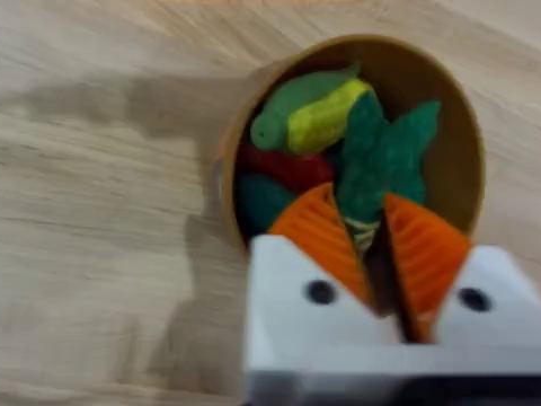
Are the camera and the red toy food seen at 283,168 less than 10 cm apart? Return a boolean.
False
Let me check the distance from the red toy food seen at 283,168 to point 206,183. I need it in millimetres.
69 mm.
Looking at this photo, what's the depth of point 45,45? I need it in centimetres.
24 cm.
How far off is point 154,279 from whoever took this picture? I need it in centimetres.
26 cm.
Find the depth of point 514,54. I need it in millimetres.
357 mm.
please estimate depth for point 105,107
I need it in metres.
0.26 m.
